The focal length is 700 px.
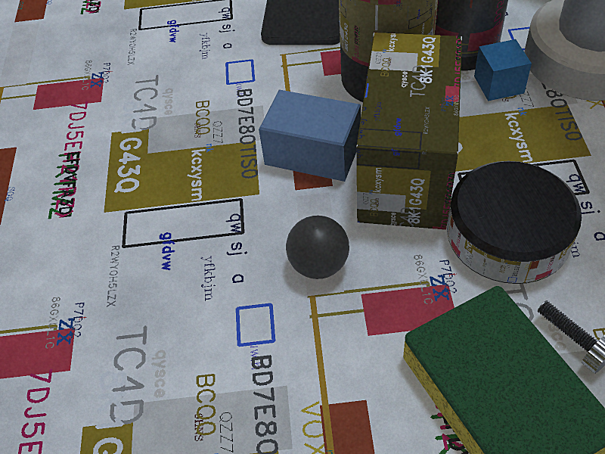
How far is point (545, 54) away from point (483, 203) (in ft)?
0.552

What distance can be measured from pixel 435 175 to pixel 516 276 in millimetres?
85

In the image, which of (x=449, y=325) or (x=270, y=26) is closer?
(x=449, y=325)

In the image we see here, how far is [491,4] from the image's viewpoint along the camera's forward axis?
0.550 meters

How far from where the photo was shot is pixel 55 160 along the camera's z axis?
0.570 metres

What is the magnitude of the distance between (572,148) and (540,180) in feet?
0.267

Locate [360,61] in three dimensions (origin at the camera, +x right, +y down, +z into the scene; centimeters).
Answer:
(4.5, -13.0, 55.2)

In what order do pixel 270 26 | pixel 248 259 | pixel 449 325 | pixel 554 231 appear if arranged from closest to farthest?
pixel 449 325
pixel 554 231
pixel 248 259
pixel 270 26

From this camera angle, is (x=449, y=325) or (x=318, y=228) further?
(x=318, y=228)

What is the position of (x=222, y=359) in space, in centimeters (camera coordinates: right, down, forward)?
(-5.1, 8.5, 45.3)

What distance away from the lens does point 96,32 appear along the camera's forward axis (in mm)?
667

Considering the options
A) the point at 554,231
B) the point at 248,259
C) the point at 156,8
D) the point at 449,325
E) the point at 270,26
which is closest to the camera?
the point at 449,325

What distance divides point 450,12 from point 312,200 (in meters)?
0.189

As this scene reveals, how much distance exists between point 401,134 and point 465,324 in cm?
12.6

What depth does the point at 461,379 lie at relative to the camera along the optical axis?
1.320 ft

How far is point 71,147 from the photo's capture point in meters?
0.577

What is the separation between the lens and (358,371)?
44.1 centimetres

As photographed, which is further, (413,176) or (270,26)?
(270,26)

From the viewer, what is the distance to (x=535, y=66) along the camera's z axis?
0.579m

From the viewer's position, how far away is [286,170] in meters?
0.546

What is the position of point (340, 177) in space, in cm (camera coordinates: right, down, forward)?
(2.9, -3.7, 53.1)

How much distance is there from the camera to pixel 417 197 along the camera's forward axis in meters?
0.477

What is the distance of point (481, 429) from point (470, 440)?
0.041ft
